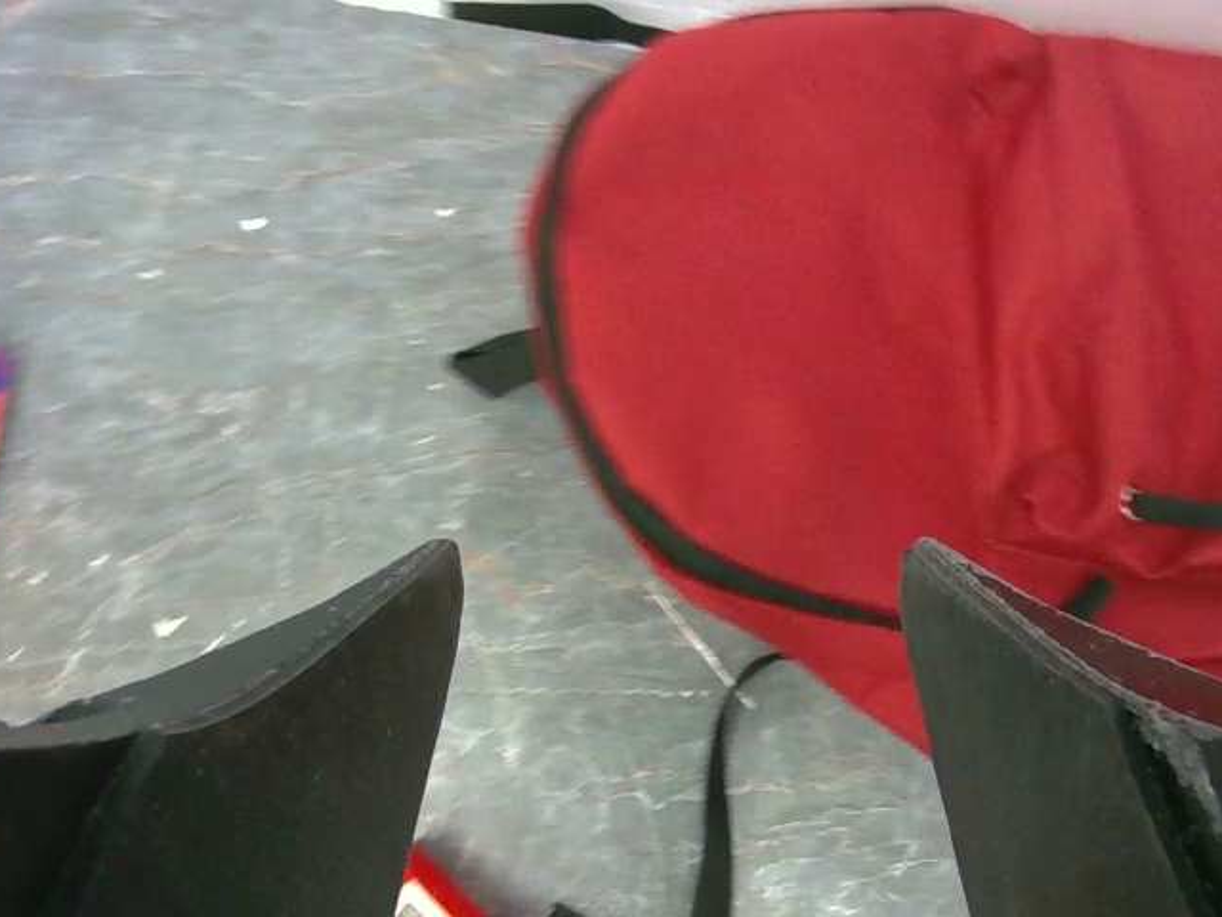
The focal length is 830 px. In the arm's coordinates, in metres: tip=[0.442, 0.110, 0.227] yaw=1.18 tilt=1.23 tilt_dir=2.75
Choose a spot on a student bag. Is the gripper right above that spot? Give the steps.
Student bag: pixel (1030, 287)
Going straight down, the gripper lands at: (678, 671)
Offset right in the image: about 0.142 m
Offset up in the image: about 0.146 m
Image right, in the arm's axes = (cos(yaw), sin(yaw)) = (cos(1.18), sin(1.18)) = (0.381, 0.925)
Image up, in the arm's axes = (-sin(yaw), cos(yaw)) = (-0.925, 0.381)
Move = offset right * image right + offset up * image up = 0.142 * (0.381, 0.925) + 0.146 * (-0.925, 0.381) = (-0.081, 0.187) m
Goal = tip + move = (0.442, 0.110) + (-0.081, 0.187) = (0.361, 0.297) m
Length of the move = sqrt((-0.081)^2 + 0.187^2) = 0.204 m
Lined up (within 0.02 m)? 0.204 >= 0.02, so no
